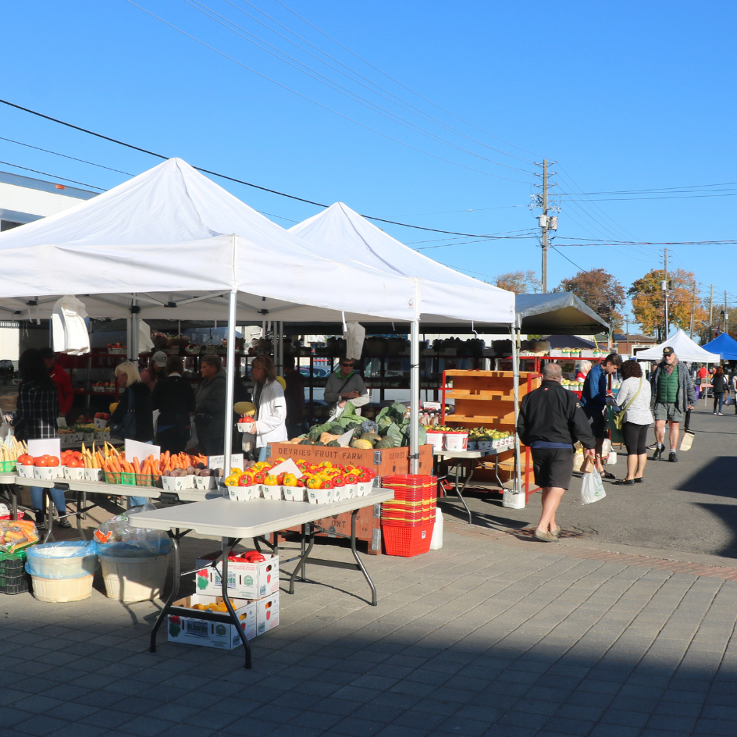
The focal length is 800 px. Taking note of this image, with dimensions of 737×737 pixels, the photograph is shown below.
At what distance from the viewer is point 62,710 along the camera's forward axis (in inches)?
160

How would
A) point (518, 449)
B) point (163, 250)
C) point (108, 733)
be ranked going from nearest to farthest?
point (108, 733) → point (163, 250) → point (518, 449)

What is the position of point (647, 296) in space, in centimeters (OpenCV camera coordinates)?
(2476, -641, 7172)

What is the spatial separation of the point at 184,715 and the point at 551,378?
17.7 ft

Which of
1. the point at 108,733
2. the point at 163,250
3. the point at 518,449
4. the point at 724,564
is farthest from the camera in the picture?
the point at 518,449

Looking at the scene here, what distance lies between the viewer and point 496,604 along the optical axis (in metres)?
6.06

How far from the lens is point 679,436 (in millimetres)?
18481

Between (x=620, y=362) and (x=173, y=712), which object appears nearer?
(x=173, y=712)

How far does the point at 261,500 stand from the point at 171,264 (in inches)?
73.0

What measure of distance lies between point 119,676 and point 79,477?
2.23m

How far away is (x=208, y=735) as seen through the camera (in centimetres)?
380

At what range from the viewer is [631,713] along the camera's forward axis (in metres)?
4.11

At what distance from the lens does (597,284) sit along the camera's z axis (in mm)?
66746

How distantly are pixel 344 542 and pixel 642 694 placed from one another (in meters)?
4.34

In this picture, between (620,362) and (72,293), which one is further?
(620,362)

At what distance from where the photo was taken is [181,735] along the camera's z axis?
12.4 feet

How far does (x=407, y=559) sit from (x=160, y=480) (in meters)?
2.59

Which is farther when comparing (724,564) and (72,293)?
(724,564)

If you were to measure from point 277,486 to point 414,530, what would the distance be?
2.29 m

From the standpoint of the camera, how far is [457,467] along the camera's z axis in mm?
10807

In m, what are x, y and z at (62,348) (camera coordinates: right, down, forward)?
(-2.54, -0.17, 6.62)

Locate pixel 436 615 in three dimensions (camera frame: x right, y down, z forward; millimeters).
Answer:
(485, 1777, 5776)

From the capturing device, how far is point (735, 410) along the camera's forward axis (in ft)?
106
